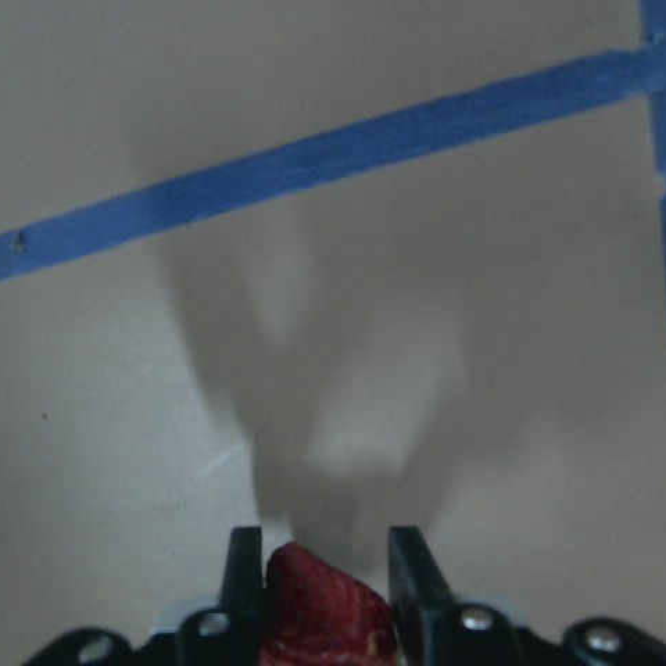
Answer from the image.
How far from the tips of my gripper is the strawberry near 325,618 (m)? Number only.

0.020

